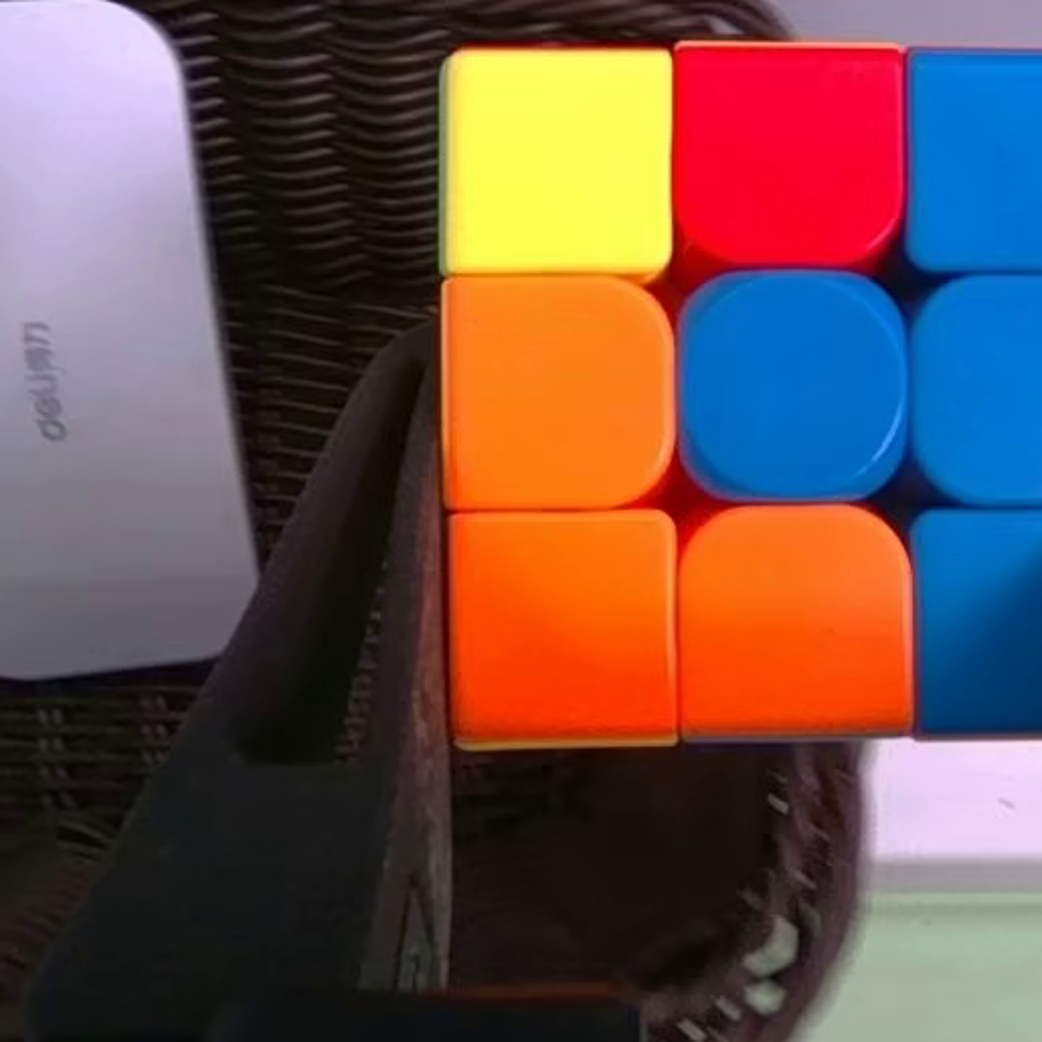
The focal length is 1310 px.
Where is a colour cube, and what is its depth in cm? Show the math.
Position in the image: (794, 383)
Edges: (781, 45), (794, 737)
Apparent span = √((794 - 781)² + (737 - 45)²) = 692 px
Physical span ≈ 5.7 cm
Depth = focal length × physical span / apparent span = 1310 × 5.7 / 692 = 10.8 cm
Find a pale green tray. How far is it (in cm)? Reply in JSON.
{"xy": [1008, 990], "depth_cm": 29.2}
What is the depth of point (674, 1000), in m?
0.192
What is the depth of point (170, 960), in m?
0.068
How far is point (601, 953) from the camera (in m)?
0.208
